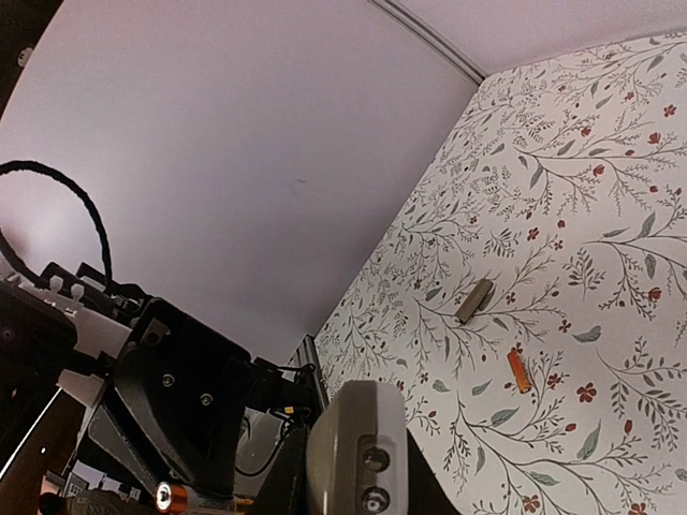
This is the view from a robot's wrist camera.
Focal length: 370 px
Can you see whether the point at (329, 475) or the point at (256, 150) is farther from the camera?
The point at (256, 150).
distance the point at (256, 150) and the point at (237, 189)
88mm.
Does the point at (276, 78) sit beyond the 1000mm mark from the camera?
No.
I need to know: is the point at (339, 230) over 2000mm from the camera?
No.
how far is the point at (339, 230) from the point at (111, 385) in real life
670mm.
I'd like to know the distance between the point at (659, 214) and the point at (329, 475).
332mm.
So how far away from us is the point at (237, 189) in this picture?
727mm.
